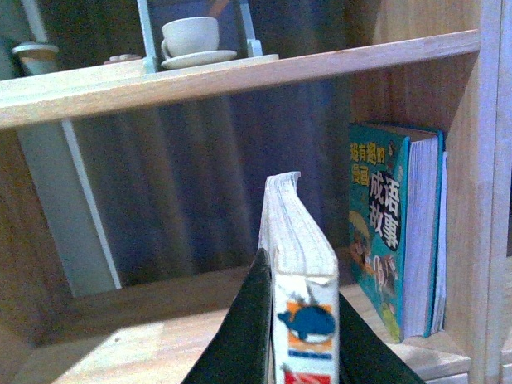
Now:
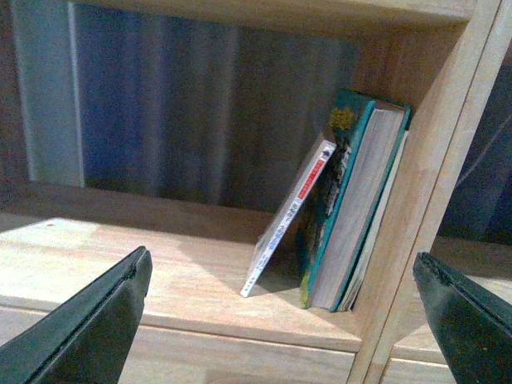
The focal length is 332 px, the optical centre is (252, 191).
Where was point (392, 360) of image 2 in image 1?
[504, 367]
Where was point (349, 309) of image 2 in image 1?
[441, 329]
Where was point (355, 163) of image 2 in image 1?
[407, 195]
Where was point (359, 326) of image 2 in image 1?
[459, 343]
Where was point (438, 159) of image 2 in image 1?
[489, 171]
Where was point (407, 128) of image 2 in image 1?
[444, 150]
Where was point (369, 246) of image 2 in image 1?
[442, 265]
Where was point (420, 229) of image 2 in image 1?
[492, 237]
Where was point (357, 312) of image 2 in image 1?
[451, 329]
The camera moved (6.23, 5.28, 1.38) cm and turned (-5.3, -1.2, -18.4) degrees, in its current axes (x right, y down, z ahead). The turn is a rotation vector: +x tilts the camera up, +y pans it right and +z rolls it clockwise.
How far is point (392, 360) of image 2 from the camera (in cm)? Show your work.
Same point in image 1: (504, 367)
Lens distortion: small
With the camera's turn undone = (504, 367) rotated by (5.3, 1.2, 18.4) degrees = (440, 399)
Parallax in x = 440 - 392 = 48 px
Pixels from centre = 440 - 252 = 188 px
Depth = (focal length * move right - pixels from centre * move ahead) / parallax = (332 * 6.23 - 188 * 1.38) / 48 = (2068.36 - 259.44) / 48 = 1808.92 / 48 = 37.7 cm
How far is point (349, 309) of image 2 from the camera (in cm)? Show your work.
Same point in image 1: (441, 329)
Lens distortion: small
With the camera's turn undone = (441, 329) rotated by (5.3, 1.2, 18.4) degrees = (395, 347)
Parallax in x = 395 - 349 = 46 px
Pixels from centre = 395 - 252 = 143 px
Depth = (focal length * move right - pixels from centre * move ahead) / parallax = (332 * 6.23 - 143 * 1.38) / 46 = (2068.36 - 197.34) / 46 = 1871.02 / 46 = 40.7 cm
